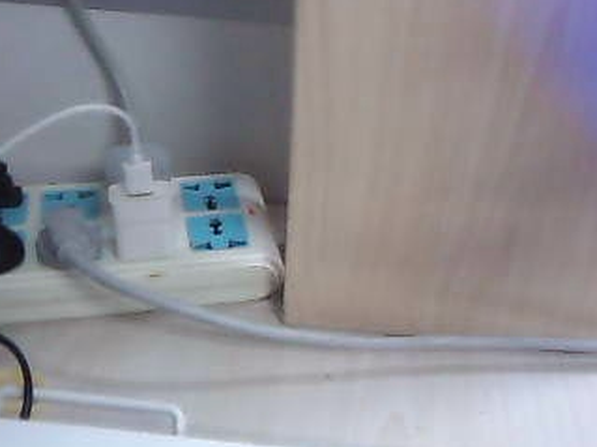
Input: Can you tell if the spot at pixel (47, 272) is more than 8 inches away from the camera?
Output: Yes.
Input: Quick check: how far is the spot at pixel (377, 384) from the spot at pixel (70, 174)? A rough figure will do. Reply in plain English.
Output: The vector from the spot at pixel (377, 384) to the spot at pixel (70, 174) has a length of 11 inches.
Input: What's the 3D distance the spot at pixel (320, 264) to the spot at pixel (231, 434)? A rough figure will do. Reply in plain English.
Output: A string stretched from the spot at pixel (320, 264) to the spot at pixel (231, 434) would measure 4 inches.
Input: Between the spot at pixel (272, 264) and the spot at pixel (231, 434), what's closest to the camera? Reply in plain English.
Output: In the depth comparison of the spot at pixel (272, 264) and the spot at pixel (231, 434), the closer one is the spot at pixel (231, 434).
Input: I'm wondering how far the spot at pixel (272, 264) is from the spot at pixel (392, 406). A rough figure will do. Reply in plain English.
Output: The direct distance between the spot at pixel (392, 406) and the spot at pixel (272, 264) works out to 4 inches.
